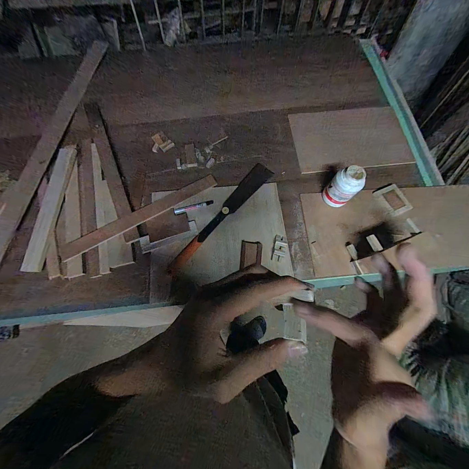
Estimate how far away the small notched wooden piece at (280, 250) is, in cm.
74.0
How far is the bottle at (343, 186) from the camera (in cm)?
74.8
